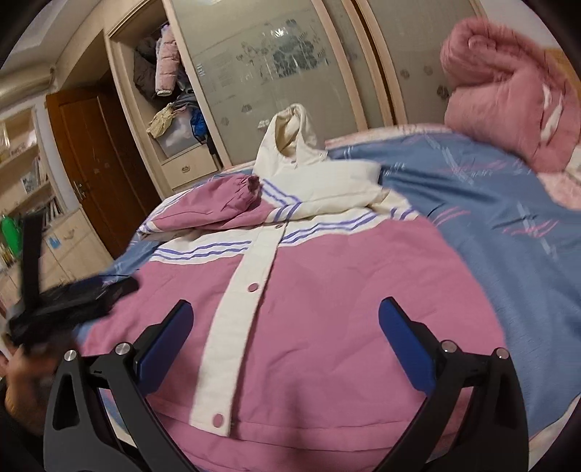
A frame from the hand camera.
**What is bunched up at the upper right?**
It is a thick, fluffy-looking pink blanket or similar bedding.

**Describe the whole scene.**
A pink and cream shirt with striped trim is spread out on a bed with a blue sheet. A bunched pink blanket lies at the right, and behind the bed are tall panels and an open cupboard holding clothes. Dark gripper fingers reach in from the bottom, and a blurry dark gripper-like device is at the left.

**How far does the camera sit from the cream hood at (291, 131) (metres)?**
Approximately 0.678 meters.

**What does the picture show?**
It shows a pink and cream hooded garment laid out on a bed in a bedroom, with dark robot grippers in front of it.

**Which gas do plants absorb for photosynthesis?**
Carbon dioxide

